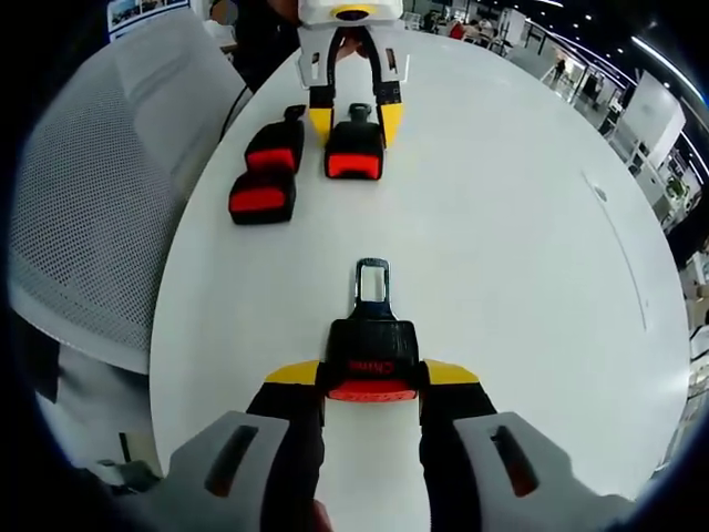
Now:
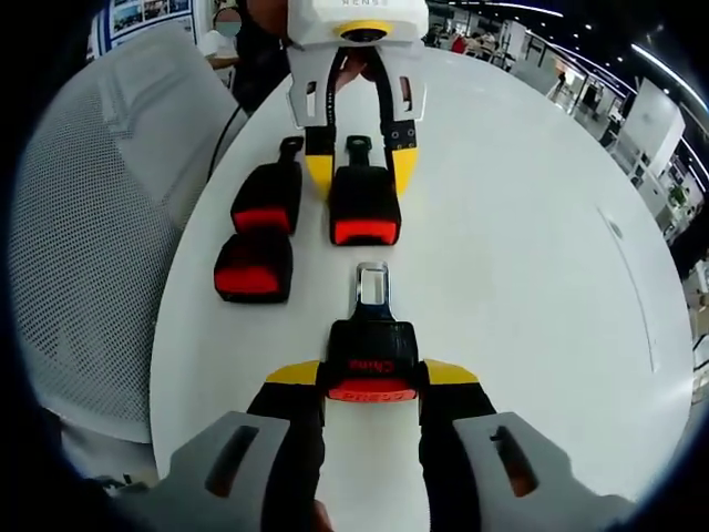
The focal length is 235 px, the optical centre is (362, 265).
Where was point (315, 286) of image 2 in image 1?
[313, 210]
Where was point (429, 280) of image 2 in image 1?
[411, 208]
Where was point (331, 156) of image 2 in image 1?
[330, 109]
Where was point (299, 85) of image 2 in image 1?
[306, 55]
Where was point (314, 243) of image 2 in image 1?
[313, 179]
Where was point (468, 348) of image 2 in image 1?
[447, 263]
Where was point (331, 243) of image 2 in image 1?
[326, 176]
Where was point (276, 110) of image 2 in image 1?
[280, 85]
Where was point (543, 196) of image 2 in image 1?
[525, 158]
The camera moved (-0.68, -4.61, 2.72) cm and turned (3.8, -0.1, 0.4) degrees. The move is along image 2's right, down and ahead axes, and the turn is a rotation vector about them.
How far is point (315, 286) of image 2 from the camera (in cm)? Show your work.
Match in image 1: (313, 210)
Lens distortion: small
With the camera's turn undone = (313, 210) rotated by (-3.8, 0.1, -0.4) degrees = (314, 227)
Disparity in y = 227 - 286 = -59 px
Pixels from centre = 227 - 265 = -38 px
Depth = (focal length * move down - pixels from centre * move ahead) / disparity = (235 * (-4.61) - (-38) * 2.72) / (-59) = (-1083.35 - (-103.36)) / (-59) = -979.99 / (-59) = 16.6 cm
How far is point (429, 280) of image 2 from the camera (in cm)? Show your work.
Match in image 1: (411, 208)
Lens distortion: small
With the camera's turn undone = (411, 208) rotated by (-3.8, 0.1, -0.4) degrees = (410, 224)
Disparity in y = 224 - 280 = -56 px
Pixels from centre = 224 - 265 = -41 px
Depth = (focal length * move down - pixels from centre * move ahead) / disparity = (235 * (-4.61) - (-41) * 2.72) / (-56) = (-1083.35 - (-111.52)) / (-56) = -971.83 / (-56) = 17.4 cm
